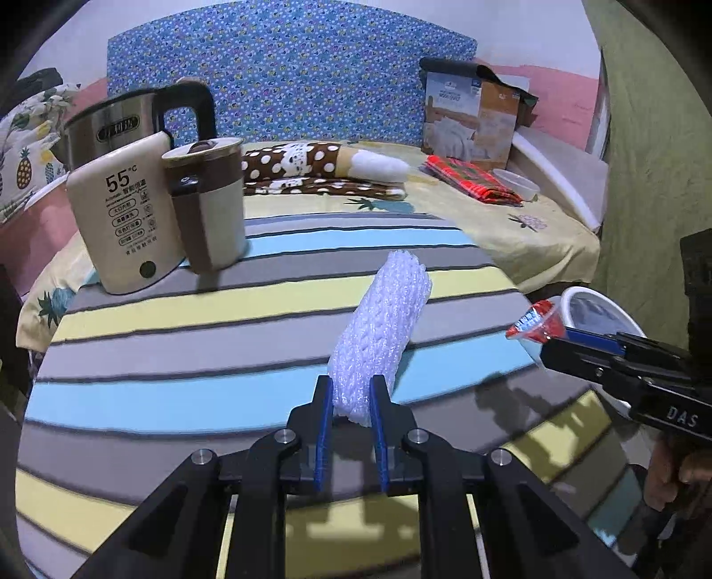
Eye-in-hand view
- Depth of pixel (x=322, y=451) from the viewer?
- 7.5 centimeters
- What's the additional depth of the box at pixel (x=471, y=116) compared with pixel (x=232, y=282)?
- 63.2 centimeters
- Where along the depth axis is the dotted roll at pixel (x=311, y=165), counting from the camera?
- 62.5 centimeters
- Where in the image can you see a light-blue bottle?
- light-blue bottle not found
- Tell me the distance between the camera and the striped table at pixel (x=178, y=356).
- 19.3 centimeters
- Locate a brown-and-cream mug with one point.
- (x=209, y=205)
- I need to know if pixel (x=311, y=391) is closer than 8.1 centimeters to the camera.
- nope
